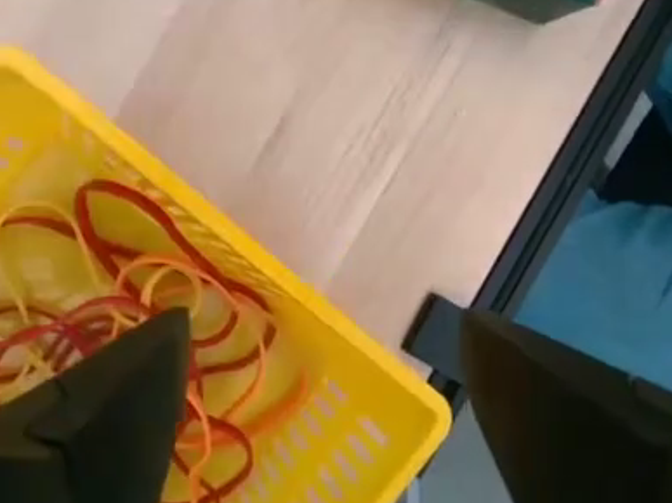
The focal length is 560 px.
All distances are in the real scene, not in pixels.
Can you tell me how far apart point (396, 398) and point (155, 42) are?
0.131m

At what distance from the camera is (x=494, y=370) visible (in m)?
0.096

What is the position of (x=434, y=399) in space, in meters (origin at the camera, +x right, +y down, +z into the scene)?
(0.027, 0.041, 0.162)

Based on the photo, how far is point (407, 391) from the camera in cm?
15.9

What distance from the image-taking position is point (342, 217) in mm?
201

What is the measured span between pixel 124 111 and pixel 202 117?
0.080ft

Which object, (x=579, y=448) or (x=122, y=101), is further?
(x=122, y=101)

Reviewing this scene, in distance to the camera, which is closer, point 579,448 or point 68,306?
point 579,448

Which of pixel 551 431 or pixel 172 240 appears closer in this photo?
pixel 551 431

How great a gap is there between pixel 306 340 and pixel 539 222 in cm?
10.8

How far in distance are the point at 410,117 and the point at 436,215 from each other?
38 millimetres

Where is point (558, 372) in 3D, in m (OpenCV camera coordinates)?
(0.030, 0.016, 0.080)

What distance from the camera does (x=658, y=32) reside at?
0.775 ft

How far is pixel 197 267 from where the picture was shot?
179 mm

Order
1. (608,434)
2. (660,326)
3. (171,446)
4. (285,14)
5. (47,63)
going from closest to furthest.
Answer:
(608,434), (171,446), (47,63), (285,14), (660,326)

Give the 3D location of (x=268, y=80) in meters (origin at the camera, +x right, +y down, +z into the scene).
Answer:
(-0.023, -0.057, 0.184)

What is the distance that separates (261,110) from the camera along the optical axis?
18.5 centimetres

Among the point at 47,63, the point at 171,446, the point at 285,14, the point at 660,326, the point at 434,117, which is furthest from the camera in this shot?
the point at 660,326

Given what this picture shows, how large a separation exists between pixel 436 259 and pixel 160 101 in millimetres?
115

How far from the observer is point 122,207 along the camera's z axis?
0.171m

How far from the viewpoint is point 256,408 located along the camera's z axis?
0.653 feet

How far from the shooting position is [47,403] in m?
0.066

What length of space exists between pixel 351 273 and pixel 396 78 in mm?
71
